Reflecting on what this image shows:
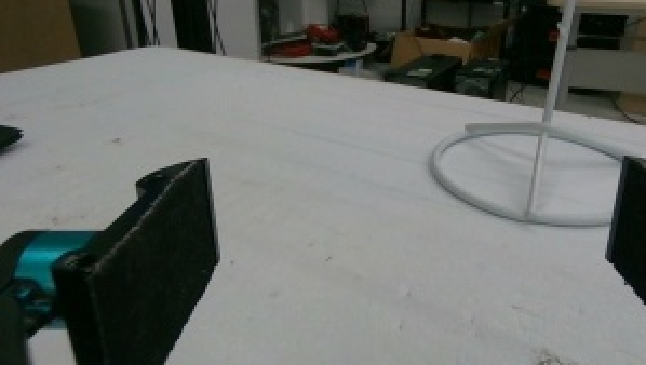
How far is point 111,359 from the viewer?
0.065 m

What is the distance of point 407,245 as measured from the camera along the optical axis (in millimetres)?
230

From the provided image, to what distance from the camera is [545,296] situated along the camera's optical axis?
0.632 feet

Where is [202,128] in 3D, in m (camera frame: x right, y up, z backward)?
(-0.095, 0.044, -0.384)

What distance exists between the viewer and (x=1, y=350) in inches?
2.05

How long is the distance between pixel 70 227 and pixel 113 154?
9.8 centimetres

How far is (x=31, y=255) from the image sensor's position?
0.073m

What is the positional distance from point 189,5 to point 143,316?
149.4 cm

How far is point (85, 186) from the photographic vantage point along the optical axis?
0.300 metres

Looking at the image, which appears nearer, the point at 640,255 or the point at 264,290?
the point at 640,255

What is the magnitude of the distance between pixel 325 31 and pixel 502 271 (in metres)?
2.947

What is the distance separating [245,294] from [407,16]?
3419 millimetres

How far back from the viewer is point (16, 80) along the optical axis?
0.542m

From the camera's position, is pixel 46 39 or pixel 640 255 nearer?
pixel 640 255

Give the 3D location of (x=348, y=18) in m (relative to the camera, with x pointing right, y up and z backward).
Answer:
(0.195, 1.196, -3.366)

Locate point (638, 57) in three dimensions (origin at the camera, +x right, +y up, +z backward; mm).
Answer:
(1139, 452, -1576)

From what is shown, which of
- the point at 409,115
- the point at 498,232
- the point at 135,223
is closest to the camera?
the point at 135,223

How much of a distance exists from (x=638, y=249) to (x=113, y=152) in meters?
0.337

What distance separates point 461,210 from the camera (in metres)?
0.256

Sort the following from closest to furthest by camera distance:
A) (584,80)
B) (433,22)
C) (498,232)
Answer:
1. (498,232)
2. (584,80)
3. (433,22)

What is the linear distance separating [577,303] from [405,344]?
76 millimetres

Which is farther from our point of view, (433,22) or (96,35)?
(433,22)

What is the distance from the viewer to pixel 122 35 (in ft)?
7.105
